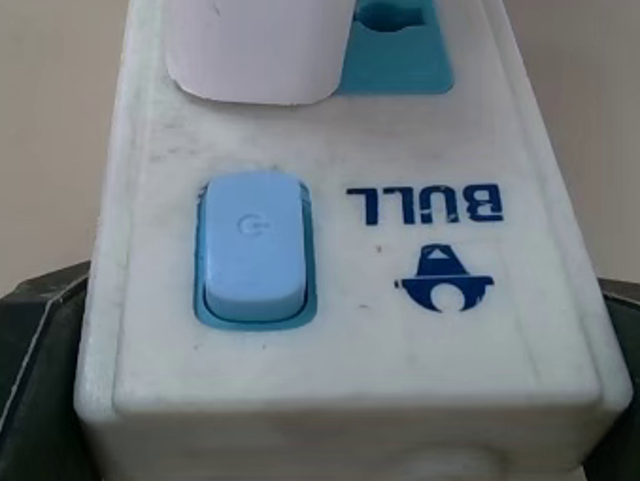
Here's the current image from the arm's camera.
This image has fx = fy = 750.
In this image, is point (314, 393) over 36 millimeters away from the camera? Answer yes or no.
yes

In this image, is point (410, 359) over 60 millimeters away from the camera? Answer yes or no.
yes

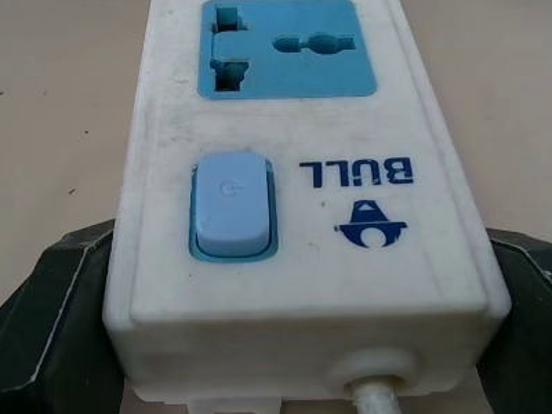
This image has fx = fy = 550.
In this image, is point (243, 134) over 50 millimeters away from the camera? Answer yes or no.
yes

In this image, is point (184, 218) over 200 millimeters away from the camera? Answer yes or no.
no

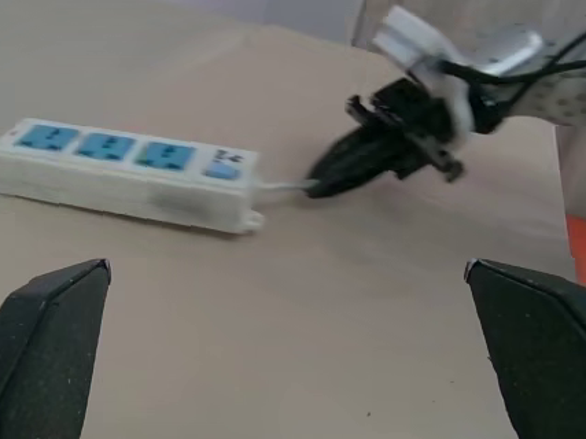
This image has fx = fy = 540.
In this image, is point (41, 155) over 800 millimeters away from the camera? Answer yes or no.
no

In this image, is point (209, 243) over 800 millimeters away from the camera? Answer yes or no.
no

